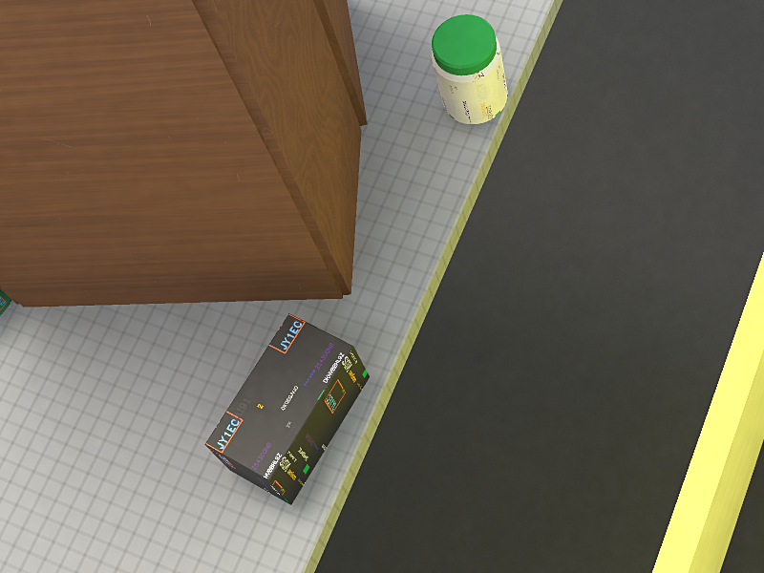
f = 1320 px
Taking depth into account, the jar @ (x=469, y=69) and the box @ (x=289, y=408) are 32.8 centimeters apart.
From the viewpoint of this photo, the jar @ (x=469, y=69) is 112.8 centimeters away.
The actual distance between the point at (x=309, y=147) and the point at (x=128, y=522) is close to 35.5 centimeters.
In camera coordinates, the box @ (x=289, y=408) has a depth of 104.8 centimeters.
From the viewpoint of this photo, the point at (x=572, y=1) is 236.4 centimeters away.
